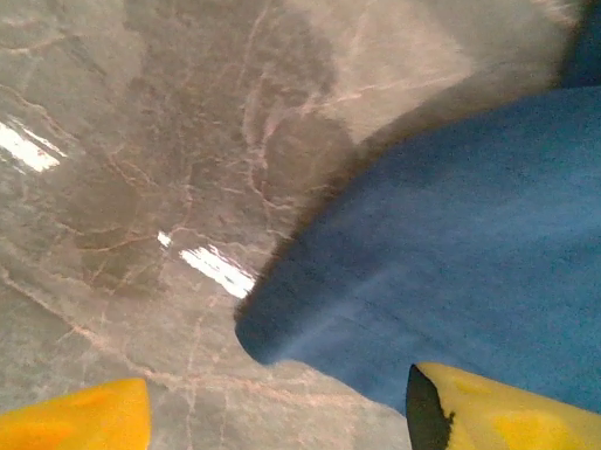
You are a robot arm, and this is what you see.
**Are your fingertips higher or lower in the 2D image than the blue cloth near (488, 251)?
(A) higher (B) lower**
(B) lower

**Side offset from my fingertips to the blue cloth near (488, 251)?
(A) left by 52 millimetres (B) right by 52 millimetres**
(B) right by 52 millimetres

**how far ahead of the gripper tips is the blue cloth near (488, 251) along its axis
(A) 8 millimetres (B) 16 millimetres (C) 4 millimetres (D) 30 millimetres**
(D) 30 millimetres

